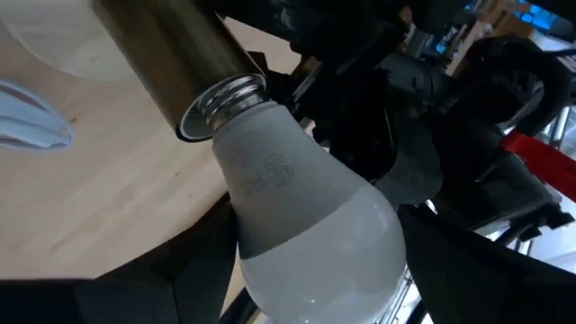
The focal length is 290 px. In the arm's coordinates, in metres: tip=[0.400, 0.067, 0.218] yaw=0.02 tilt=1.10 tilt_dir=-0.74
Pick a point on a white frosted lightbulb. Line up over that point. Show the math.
White frosted lightbulb: at (297, 207)
Going straight down, the gripper lands at: (6, 9)
Gap right in the image ≈ -0.011 m, ignoring height (the point only appears right of the landing spot because of the viewpoint)
Gap up in the image ≈ 0.022 m, ignoring height (the point only appears below the landing spot because of the viewpoint)
Image right, in the arm's axes = (cos(yaw), sin(yaw)) = (cos(0.02), sin(0.02)) = (1.000, 0.020)
Image up, in the arm's axes = (-sin(yaw), cos(yaw)) = (-0.020, 1.000)
Move = gap right * image right + gap up * image up = -0.011 * (1.000, 0.020) + 0.022 * (-0.020, 1.000) = (-0.011, 0.022) m
New position = tip + move = (0.400, 0.067) + (-0.011, 0.022) = (0.389, 0.089) m
Length of the move = sqrt((-0.011)^2 + 0.022^2) = 0.025 m
Lined up already (within 0.02 m)? 0.025 >= 0.02, so no
